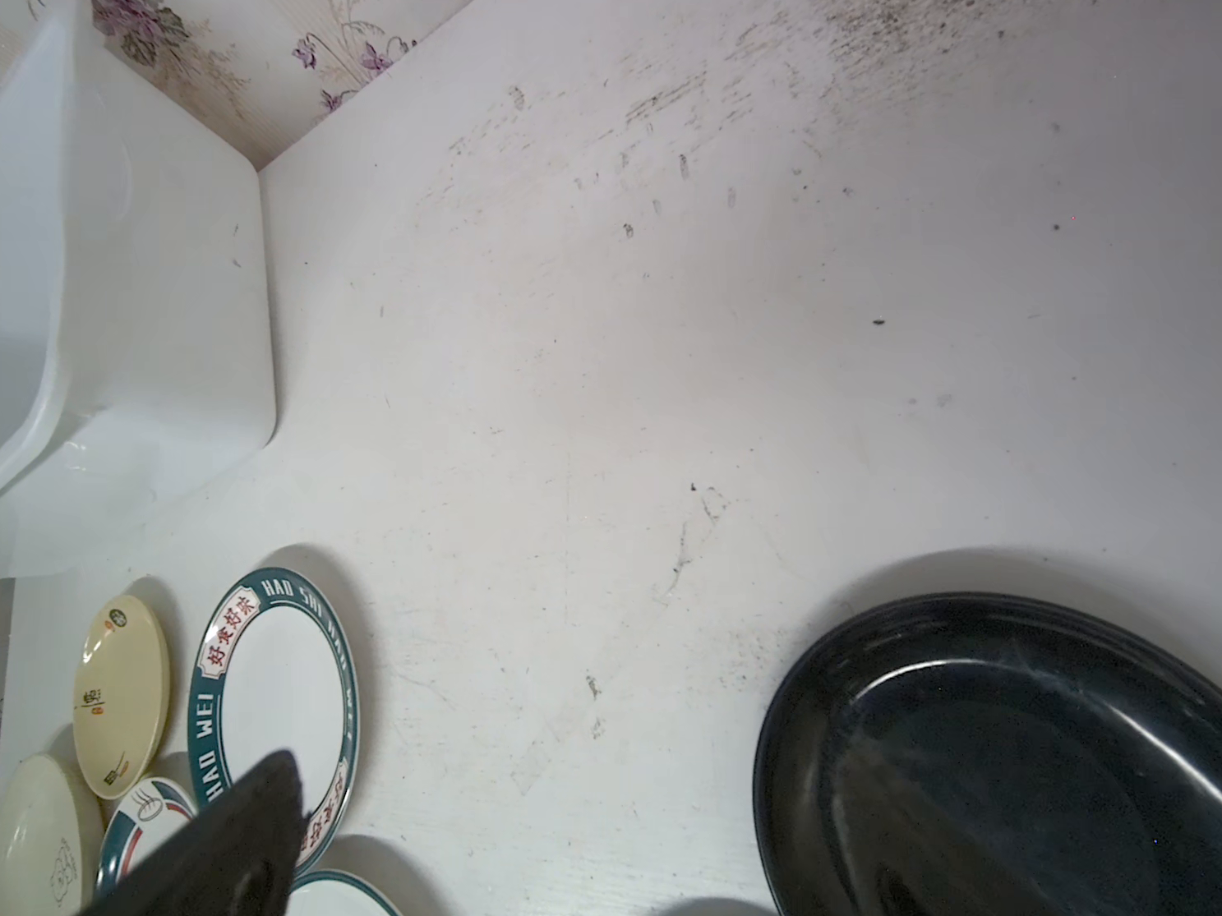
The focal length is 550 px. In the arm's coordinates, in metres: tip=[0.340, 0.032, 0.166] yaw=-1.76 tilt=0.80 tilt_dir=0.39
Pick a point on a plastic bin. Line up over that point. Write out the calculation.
Plastic bin: at (74, 369)
Going straight down, the gripper lands at: (751, 658)
Error right in the picture ≈ -0.310 m
Error up in the picture ≈ 0.130 m
Picture right, in the arm's axes = (cos(yaw), sin(yaw)) = (cos(-1.76), sin(-1.76)) = (-0.188, -0.982)
Picture up, in the arm's axes = (-sin(yaw), cos(yaw)) = (0.982, -0.188)
Move = error right × picture right + error up × picture up = -0.310 × (-0.188, -0.982) + 0.130 × (0.982, -0.188) = (0.186, 0.280) m
New position = tip + move = (0.340, 0.032) + (0.186, 0.280) = (0.526, 0.312) m
Distance to move = √(0.186² + 0.280²) = 0.336 m
Already lined up (within 0.02 m)? 0.336 ≥ 0.02, so no
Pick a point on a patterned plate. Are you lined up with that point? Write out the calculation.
Patterned plate: at (271, 697)
Going straight down, the gripper lands at: (751, 658)
Error right in the picture ≈ -0.319 m
Error up in the picture ≈ -0.047 m
Picture right, in the arm's axes = (cos(yaw), sin(yaw)) = (cos(-1.76), sin(-1.76)) = (-0.188, -0.982)
Picture up, in the arm's axes = (-sin(yaw), cos(yaw)) = (0.982, -0.188)
Move = error right × picture right + error up × picture up = -0.319 × (-0.188, -0.982) + (-0.047) × (0.982, -0.188) = (0.014, 0.322) m
New position = tip + move = (0.340, 0.032) + (0.014, 0.322) = (0.354, 0.354) m
Distance to move = √(0.014² + 0.322²) = 0.322 m
Lined up (within 0.02 m)? 0.322 ≥ 0.02, so no
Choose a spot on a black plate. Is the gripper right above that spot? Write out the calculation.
Black plate: at (1016, 793)
Going straight down, the gripper lands at: (751, 658)
Error right in the picture ≈ 0.085 m
Error up in the picture ≈ -0.035 m
Picture right, in the arm's axes = (cos(yaw), sin(yaw)) = (cos(-1.76), sin(-1.76)) = (-0.188, -0.982)
Picture up, in the arm's axes = (-sin(yaw), cos(yaw)) = (0.982, -0.188)
Move = error right × picture right + error up × picture up = 0.085 × (-0.188, -0.982) + (-0.035) × (0.982, -0.188) = (-0.050, -0.077) m
New position = tip + move = (0.340, 0.032) + (-0.050, -0.077) = (0.290, -0.045) m
Distance to move = √((-0.050)² + (-0.077)²) = 0.092 m
Lined up (within 0.02 m)? 0.092 ≥ 0.02, so no
